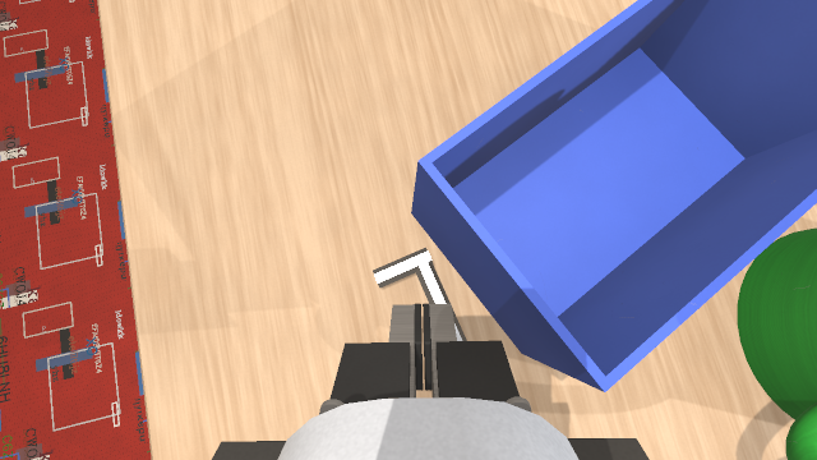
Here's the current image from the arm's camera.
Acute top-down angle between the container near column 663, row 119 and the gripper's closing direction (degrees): 37
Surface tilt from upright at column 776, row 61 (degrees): 0
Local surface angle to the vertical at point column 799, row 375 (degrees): 0
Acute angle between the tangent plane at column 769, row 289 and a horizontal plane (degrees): 90
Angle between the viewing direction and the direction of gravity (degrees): 10
